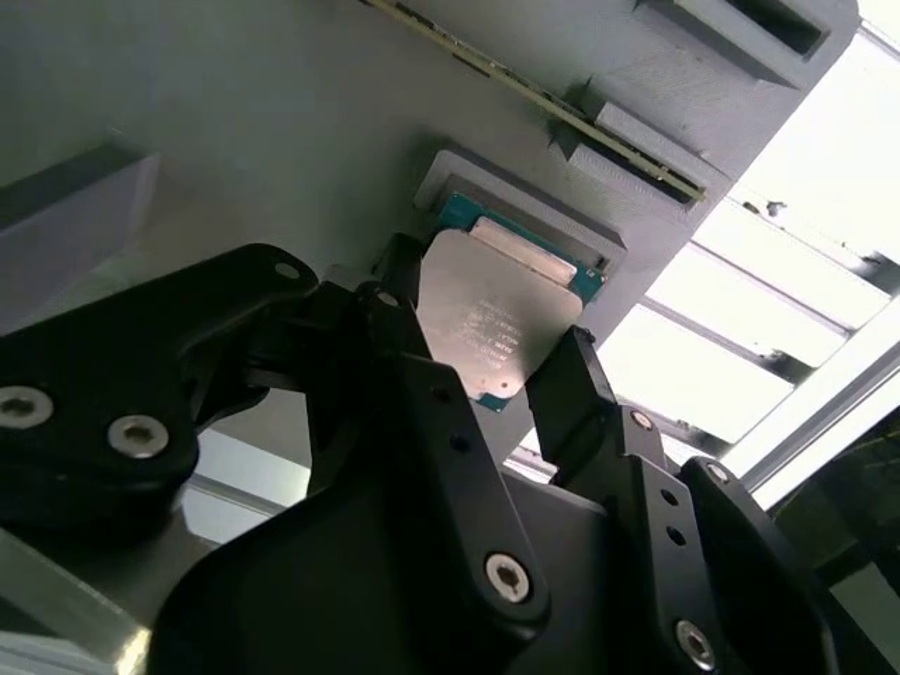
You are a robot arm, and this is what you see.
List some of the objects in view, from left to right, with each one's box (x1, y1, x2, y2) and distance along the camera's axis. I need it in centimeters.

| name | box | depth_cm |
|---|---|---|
| gray plastic block | [0, 145, 159, 335] | 12.4 |
| gray plastic block | [413, 148, 626, 277] | 14.8 |
| gray plastic block | [557, 90, 731, 222] | 12.3 |
| gray plastic block | [641, 0, 858, 90] | 11.3 |

